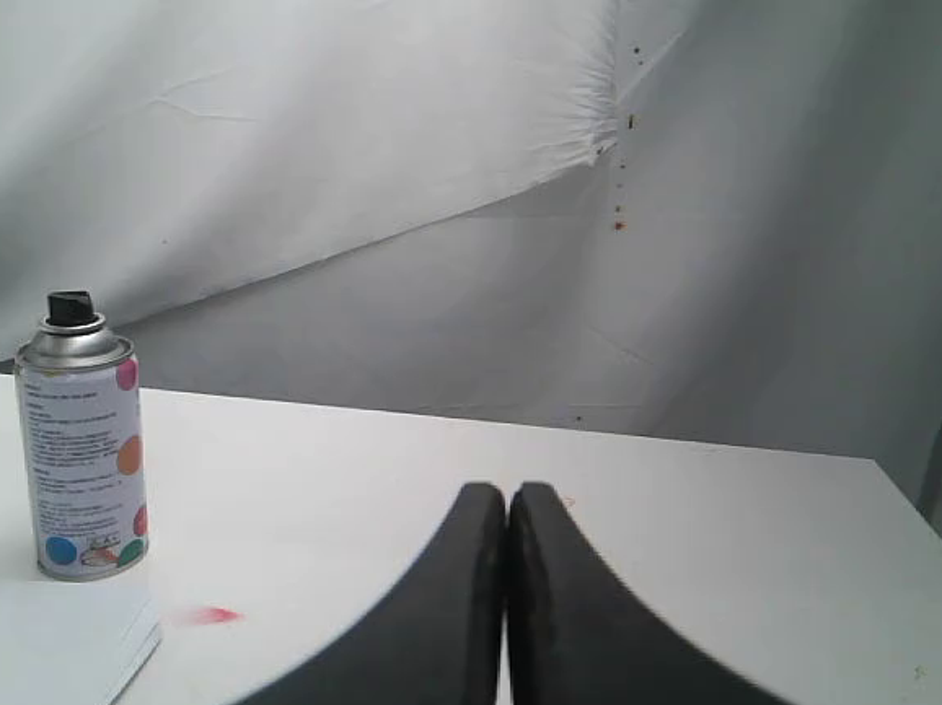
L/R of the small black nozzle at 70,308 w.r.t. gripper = Left
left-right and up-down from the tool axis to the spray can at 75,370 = 217 mm to the left and 79 mm down
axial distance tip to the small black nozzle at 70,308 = 313 mm
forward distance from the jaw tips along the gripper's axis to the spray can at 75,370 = 295 mm
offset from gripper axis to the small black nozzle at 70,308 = 223 mm to the left and 51 mm down
